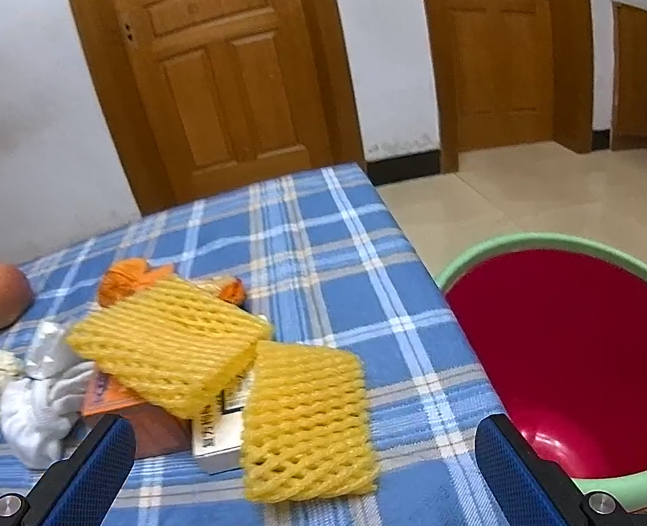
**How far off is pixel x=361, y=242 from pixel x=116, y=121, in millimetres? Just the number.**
1459

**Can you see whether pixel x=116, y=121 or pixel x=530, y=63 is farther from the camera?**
pixel x=530, y=63

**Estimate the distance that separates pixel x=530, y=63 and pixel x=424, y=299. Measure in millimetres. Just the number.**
2112

